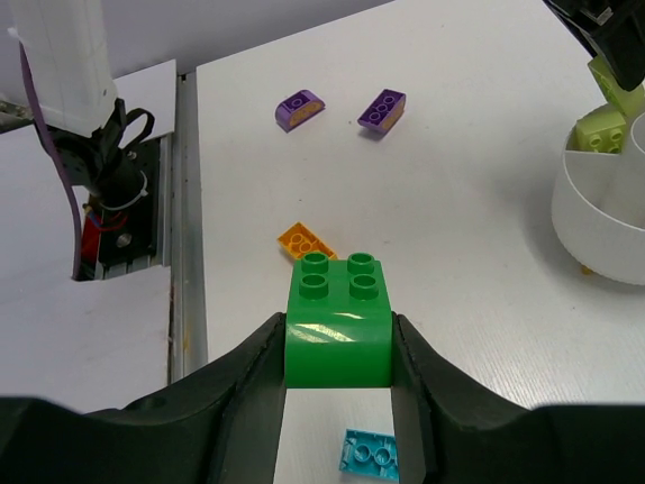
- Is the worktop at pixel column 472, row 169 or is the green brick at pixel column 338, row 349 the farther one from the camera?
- the worktop
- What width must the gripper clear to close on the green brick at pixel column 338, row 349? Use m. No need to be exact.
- 0.03 metres
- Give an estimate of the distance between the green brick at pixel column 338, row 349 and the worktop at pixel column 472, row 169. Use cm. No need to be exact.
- 41 centimetres
